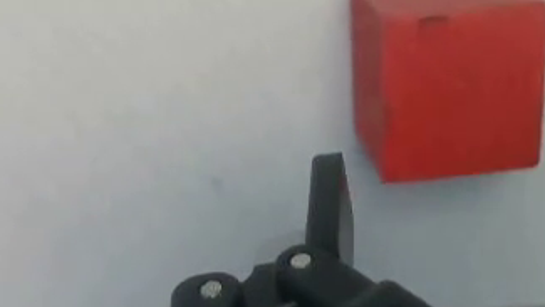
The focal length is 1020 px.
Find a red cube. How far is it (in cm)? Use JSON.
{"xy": [450, 47], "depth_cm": 28.8}
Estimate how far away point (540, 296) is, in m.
0.395
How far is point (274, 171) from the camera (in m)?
0.345
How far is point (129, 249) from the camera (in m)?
0.345
